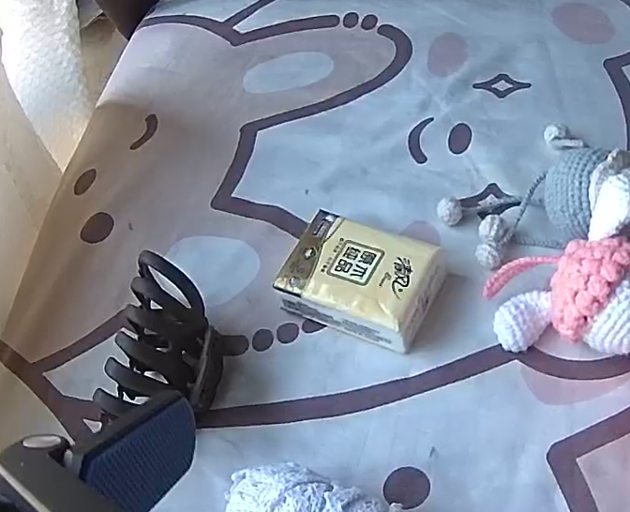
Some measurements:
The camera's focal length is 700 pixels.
> please estimate depth for pixel [44, 412]
Report lengths in cm. A rough figure will do.
approximately 38 centimetres
> please estimate depth for pixel [242, 403]
Report lengths in cm. A rough figure will do.
approximately 35 centimetres
> please estimate depth for pixel [550, 439]
Report lengths in cm. A rough figure will do.
approximately 30 centimetres
> please estimate depth for pixel [522, 361]
Report lengths in cm. A rough figure will do.
approximately 33 centimetres
